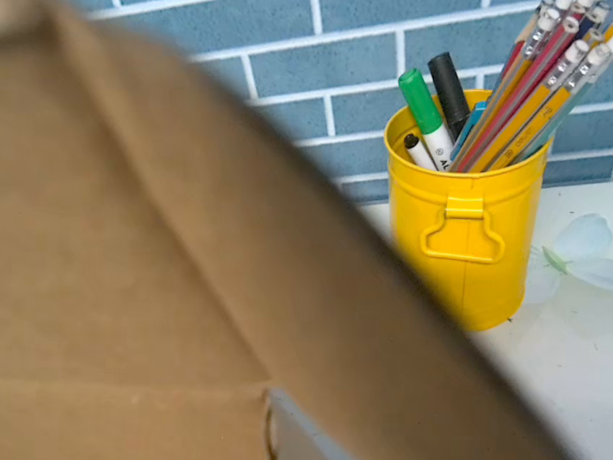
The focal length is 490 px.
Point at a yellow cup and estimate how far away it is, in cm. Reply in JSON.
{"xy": [459, 216], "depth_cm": 26.6}
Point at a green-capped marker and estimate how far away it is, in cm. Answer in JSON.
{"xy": [412, 81], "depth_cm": 29.7}
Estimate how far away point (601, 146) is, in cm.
43.4
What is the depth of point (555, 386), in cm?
29.3
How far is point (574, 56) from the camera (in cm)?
20.6
